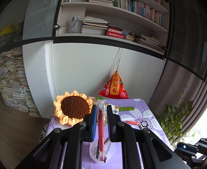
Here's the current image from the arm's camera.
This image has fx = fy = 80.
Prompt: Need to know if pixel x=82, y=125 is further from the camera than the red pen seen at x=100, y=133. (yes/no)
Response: no

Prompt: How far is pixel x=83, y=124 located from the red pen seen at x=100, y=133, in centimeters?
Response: 4.7 centimeters

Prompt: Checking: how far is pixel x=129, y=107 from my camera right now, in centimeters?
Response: 45.8 centimeters, roughly.

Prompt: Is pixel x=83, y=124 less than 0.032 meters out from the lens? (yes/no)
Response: no

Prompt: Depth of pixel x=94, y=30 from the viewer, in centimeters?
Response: Roughly 52.9 centimeters from the viewpoint.

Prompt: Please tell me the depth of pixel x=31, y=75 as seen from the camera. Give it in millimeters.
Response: Looks like 474 millimeters.

